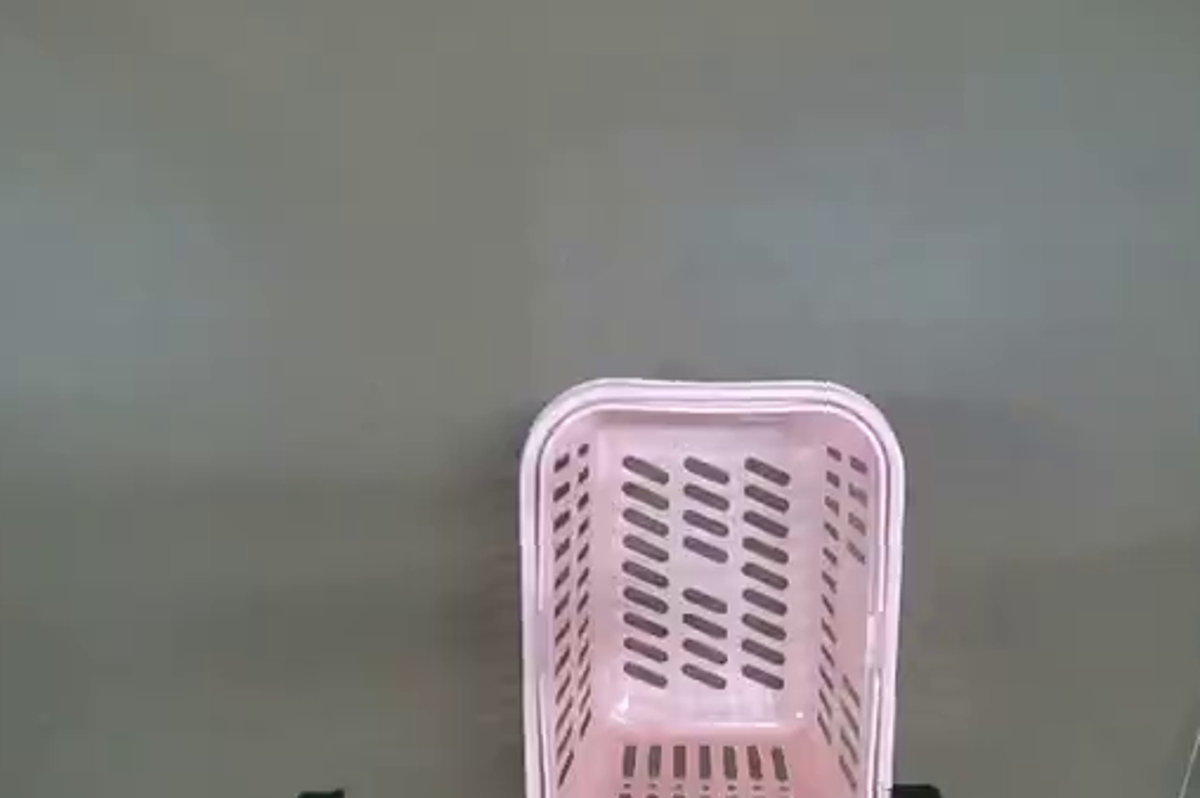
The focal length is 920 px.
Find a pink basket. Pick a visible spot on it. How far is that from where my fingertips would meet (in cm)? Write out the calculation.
Where the fingertips would meet: at (628, 794), depth ≈ 15.6 cm
Pink basket: at (714, 522), depth ≈ 63.0 cm
Ahead = object depth - fingertip depth = 63.0 - 15.6 = 47.4 cm
Right of the fingertips ≈ 3.3 cm
Down from the fingertips ≈ -2.1 cm
Straight-line distance = √(ahead² + right² + down²) = √(47.4² + 3.3² + (-2.1)²) = 47.6 cm
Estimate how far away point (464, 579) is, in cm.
64.0
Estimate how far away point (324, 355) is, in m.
0.62
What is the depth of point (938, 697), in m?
0.65
